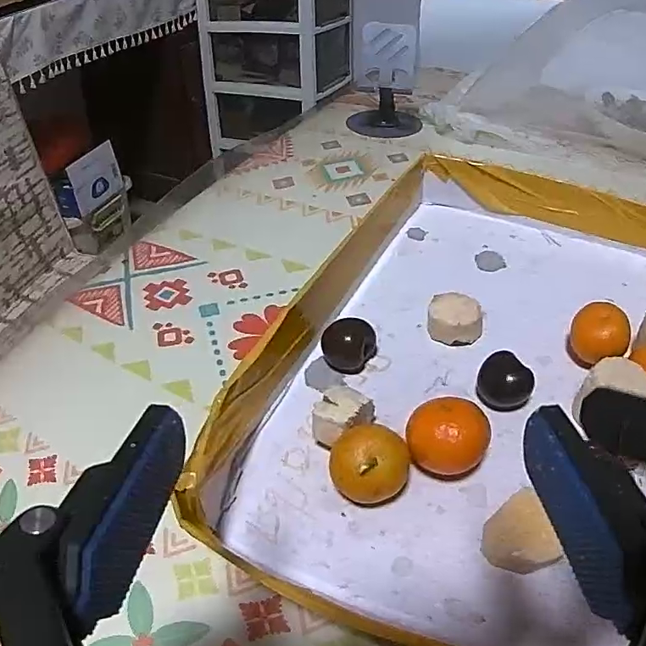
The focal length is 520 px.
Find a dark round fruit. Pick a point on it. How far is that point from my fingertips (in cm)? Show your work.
Where the fingertips would meet: at (354, 406), depth ≈ 13.1 cm
Dark round fruit: at (348, 341), depth ≈ 26.5 cm
Ahead = object depth − fingertip depth = 26.5 − 13.1 = 13.4 cm
Right of the fingertips ≈ -0.3 cm
Down from the fingertips ≈ 0.1 cm
Straight-line distance = √(ahead² + right² + down²) = √(13.4² + (-0.3)² + 0.1²) = 13.4 cm
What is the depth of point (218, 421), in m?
0.200
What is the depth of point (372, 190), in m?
0.441
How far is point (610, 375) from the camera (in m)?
0.229
